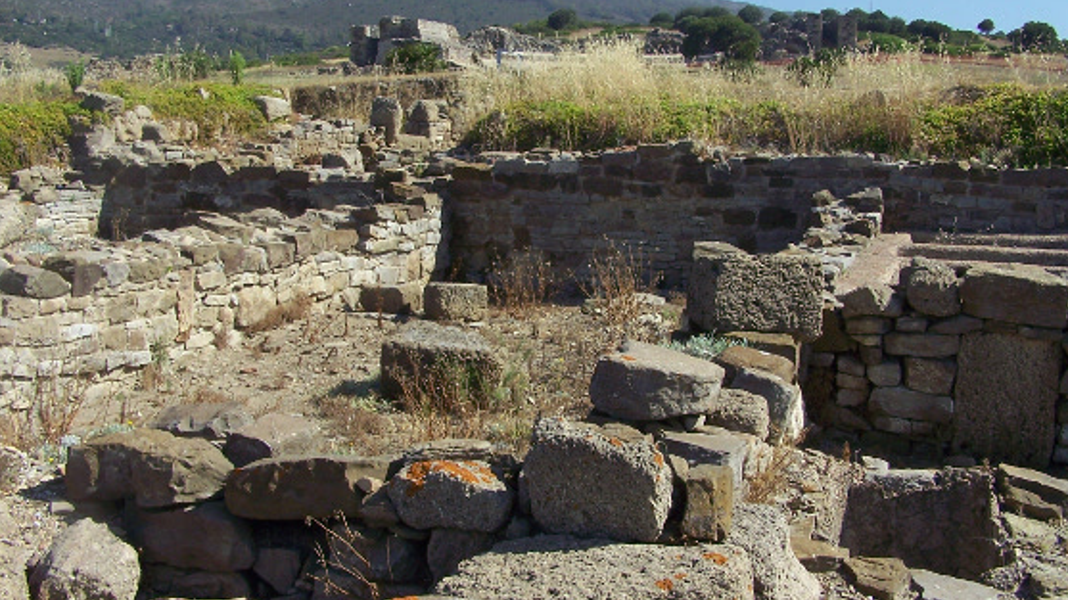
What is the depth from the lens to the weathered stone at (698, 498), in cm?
405.1
